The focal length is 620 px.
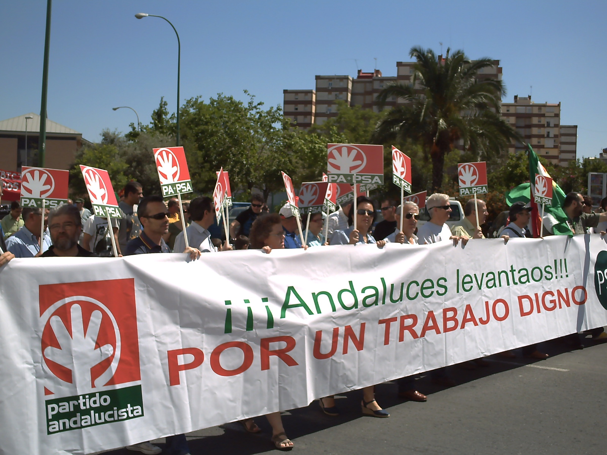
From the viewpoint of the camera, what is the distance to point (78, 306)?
3604 millimetres

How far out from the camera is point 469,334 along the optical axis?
596cm

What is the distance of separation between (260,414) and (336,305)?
1.03 meters

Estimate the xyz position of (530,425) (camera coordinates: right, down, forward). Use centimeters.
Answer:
(175, 153, 482)

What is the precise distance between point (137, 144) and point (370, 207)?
121ft

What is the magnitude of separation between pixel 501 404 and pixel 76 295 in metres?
3.66

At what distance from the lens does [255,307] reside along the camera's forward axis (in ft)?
14.3

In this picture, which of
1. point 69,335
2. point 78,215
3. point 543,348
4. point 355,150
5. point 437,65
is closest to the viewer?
point 69,335

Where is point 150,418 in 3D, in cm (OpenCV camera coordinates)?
(-93, 116, 380)

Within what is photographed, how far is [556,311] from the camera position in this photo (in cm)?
711

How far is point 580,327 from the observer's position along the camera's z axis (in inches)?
294

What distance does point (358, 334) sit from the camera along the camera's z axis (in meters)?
4.96

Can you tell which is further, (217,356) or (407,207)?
(407,207)

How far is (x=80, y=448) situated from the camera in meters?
3.51

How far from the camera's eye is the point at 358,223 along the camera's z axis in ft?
20.4

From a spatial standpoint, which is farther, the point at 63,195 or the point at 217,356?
the point at 63,195

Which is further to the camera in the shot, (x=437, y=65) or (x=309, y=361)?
(x=437, y=65)

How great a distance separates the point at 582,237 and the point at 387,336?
3810 millimetres

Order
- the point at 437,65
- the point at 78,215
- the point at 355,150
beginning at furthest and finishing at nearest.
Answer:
the point at 437,65 > the point at 355,150 > the point at 78,215

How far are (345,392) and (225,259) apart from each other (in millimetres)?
1729

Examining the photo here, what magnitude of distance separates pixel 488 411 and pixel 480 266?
5.12 feet

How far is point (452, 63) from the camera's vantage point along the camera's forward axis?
26203 millimetres

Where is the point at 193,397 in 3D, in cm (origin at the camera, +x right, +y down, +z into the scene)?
(-71, 109, 400)
